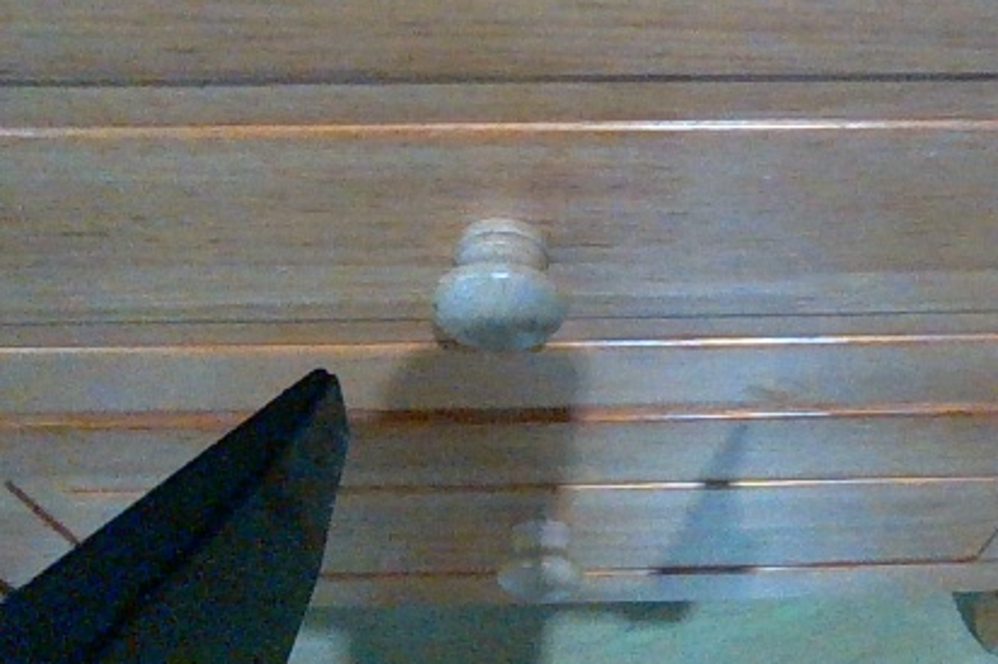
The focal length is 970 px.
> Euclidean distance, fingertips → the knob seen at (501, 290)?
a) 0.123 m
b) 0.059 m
b
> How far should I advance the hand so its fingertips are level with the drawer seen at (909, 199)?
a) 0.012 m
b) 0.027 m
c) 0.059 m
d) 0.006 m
c
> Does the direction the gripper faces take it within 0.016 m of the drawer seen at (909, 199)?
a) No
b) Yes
a
